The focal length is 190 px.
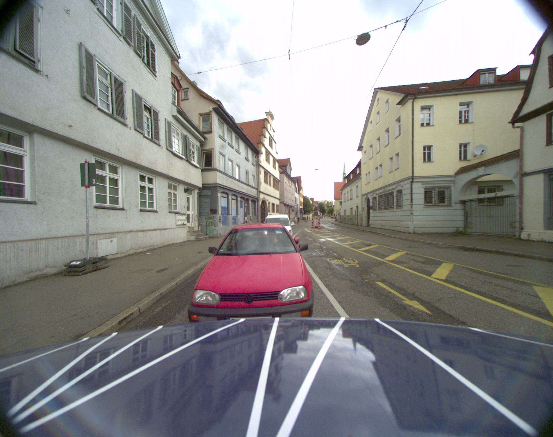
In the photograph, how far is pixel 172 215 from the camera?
414 inches

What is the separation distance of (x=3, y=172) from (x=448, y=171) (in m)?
22.3

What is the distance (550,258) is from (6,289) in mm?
15728

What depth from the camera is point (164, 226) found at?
9766 mm

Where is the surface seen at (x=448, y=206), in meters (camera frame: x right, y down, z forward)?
(13.37, -1.12, 15.21)

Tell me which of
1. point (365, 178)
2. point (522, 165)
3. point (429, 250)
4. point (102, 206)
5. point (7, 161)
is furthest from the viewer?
point (365, 178)

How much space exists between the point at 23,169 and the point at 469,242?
18.2m

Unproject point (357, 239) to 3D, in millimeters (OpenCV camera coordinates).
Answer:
(5657, 1328, 13799)

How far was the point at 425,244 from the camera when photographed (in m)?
11.2

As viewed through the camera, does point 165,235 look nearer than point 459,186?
Yes

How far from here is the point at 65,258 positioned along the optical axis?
5173 millimetres

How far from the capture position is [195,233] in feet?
41.0

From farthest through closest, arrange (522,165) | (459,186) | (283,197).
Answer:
(283,197) > (459,186) > (522,165)

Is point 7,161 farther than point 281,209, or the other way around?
point 281,209

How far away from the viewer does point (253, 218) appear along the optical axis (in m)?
23.3

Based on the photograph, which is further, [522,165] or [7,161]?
[522,165]

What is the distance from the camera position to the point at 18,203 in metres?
4.49

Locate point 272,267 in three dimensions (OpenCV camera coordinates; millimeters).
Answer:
(-78, 731, 3033)

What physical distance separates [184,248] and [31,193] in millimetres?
6012

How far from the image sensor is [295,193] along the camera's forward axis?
51185 mm

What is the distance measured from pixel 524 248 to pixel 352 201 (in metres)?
24.4

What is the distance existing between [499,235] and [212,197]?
20.6m

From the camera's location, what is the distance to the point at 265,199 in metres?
26.4
